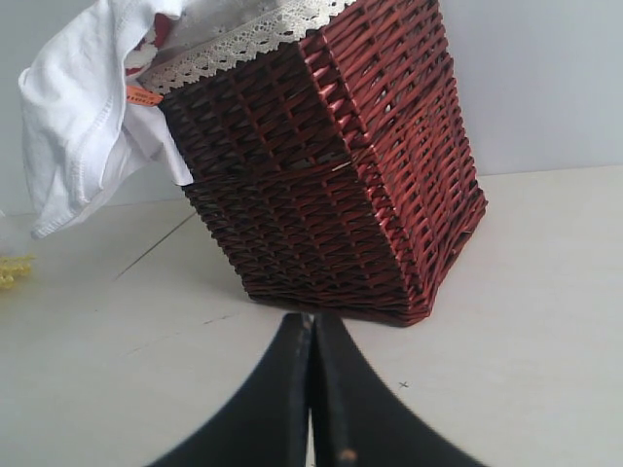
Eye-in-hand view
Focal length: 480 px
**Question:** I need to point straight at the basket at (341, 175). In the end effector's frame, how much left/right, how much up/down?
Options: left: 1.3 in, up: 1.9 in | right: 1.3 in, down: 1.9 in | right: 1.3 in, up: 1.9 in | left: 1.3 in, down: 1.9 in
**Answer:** right: 1.3 in, down: 1.9 in

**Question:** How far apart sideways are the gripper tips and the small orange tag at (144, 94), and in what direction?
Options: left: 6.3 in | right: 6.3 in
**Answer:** left: 6.3 in

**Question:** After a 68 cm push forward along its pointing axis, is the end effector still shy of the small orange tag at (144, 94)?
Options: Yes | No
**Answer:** No

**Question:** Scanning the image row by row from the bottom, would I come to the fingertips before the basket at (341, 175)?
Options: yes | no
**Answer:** yes

